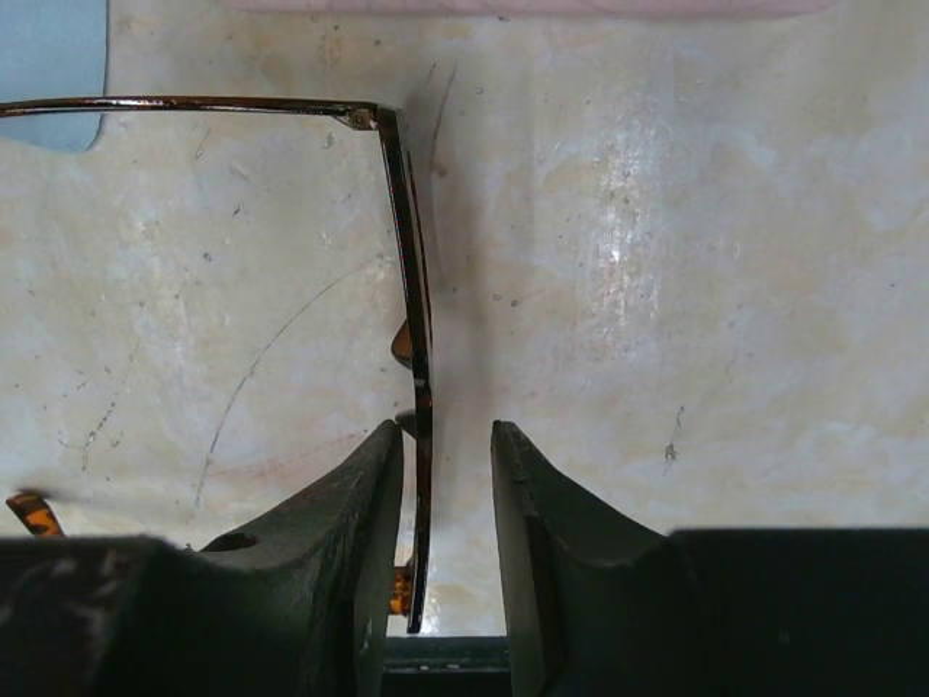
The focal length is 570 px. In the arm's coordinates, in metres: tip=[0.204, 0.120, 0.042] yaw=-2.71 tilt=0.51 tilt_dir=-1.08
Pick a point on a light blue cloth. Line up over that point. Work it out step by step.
Light blue cloth: pixel (52, 39)
Going straight down, the gripper lands at: (455, 379)
Offset right in the image ≈ -0.103 m
Offset up in the image ≈ 0.095 m
Image right, in the arm's axes = (cos(yaw), sin(yaw)) = (cos(-2.71), sin(-2.71)) = (-0.908, -0.418)
Image up, in the arm's axes = (-sin(yaw), cos(yaw)) = (0.418, -0.908)
Move = offset right · image right + offset up · image up = -0.103 · (-0.908, -0.418) + 0.095 · (0.418, -0.908) = (0.133, -0.043) m
New position = tip + move = (0.204, 0.120) + (0.133, -0.043) = (0.337, 0.077) m
Distance to move = √(0.133² + (-0.043)²) = 0.140 m
Lined up before moving (within 0.02 m)? 0.140 ≥ 0.02, so no
